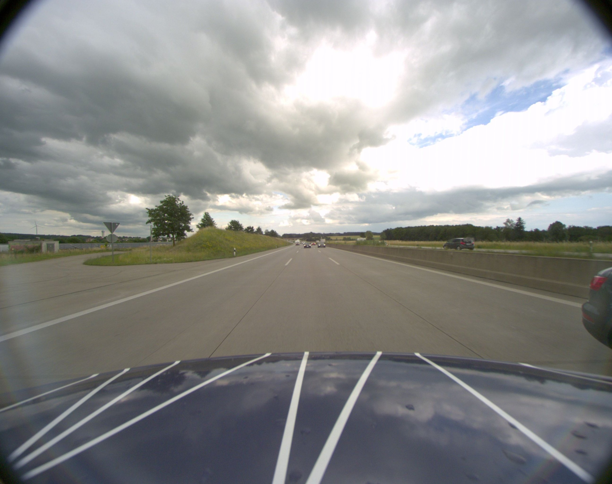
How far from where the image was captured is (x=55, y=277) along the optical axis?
39.6ft

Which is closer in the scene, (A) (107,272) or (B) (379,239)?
(A) (107,272)

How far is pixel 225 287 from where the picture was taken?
27.7 feet

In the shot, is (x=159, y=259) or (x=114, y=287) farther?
(x=159, y=259)

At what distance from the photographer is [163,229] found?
122 feet

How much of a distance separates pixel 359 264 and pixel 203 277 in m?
9.68

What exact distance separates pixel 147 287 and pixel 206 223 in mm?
57366

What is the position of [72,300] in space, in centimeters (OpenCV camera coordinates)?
(-765, 182, 699)

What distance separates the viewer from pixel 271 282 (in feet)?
29.5

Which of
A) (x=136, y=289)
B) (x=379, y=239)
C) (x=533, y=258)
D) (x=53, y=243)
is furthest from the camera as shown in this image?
(x=53, y=243)

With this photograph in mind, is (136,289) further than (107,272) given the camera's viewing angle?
No

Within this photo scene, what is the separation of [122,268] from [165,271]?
504cm

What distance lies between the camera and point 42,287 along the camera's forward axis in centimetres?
940

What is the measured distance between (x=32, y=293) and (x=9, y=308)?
2.75 metres

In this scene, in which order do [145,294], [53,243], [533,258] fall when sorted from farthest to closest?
[53,243] > [145,294] > [533,258]

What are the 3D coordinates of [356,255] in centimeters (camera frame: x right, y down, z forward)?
(531, 115, 2312)

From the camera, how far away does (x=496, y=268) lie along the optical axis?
3946mm

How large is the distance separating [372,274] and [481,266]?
21.6ft

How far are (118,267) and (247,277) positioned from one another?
1395 centimetres

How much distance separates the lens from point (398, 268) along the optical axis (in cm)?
1210

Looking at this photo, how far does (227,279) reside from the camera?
10.1 metres

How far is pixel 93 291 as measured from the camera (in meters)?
8.32

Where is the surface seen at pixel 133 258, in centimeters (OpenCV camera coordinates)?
(-1743, 140, 2156)
